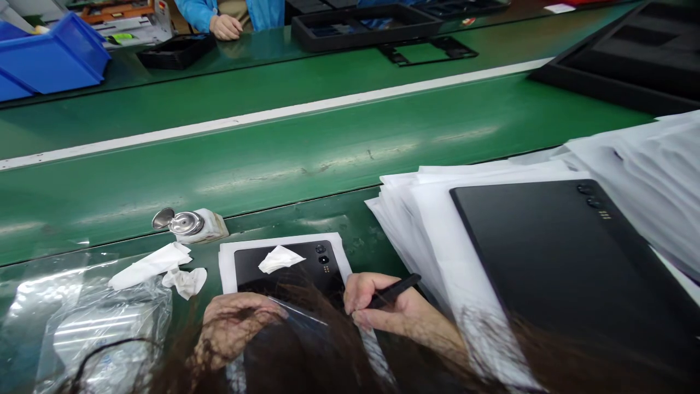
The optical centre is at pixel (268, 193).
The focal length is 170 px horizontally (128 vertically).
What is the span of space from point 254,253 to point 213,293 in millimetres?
107

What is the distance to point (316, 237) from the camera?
0.288 m

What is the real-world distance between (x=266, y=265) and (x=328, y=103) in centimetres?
51.4

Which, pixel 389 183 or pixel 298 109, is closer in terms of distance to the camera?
pixel 389 183

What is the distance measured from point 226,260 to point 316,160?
1.013 feet

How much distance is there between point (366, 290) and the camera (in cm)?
19.2

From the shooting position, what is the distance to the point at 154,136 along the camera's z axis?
1.417 feet

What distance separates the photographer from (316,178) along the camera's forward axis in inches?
14.16

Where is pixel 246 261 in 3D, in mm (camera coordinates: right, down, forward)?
(-34, 142, 271)

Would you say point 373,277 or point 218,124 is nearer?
point 373,277

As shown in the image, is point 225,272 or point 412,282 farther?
point 225,272

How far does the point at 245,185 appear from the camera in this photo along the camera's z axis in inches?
14.11

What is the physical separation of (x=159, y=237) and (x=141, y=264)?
5.8 cm

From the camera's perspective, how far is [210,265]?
293mm

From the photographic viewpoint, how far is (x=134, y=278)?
10.90 inches

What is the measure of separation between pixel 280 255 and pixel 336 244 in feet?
0.313

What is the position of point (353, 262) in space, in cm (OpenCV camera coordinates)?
(14.0, 15.2, 28.4)

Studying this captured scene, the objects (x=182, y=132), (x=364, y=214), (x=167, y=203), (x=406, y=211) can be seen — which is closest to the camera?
(x=406, y=211)

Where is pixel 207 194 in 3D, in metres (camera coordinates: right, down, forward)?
(-0.125, 0.004, 0.354)

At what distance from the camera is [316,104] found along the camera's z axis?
17.75 inches

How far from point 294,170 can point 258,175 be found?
3.03 inches

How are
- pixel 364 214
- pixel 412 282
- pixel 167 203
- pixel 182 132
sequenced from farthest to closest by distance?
1. pixel 182 132
2. pixel 167 203
3. pixel 364 214
4. pixel 412 282

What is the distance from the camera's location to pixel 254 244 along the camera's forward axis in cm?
28.5
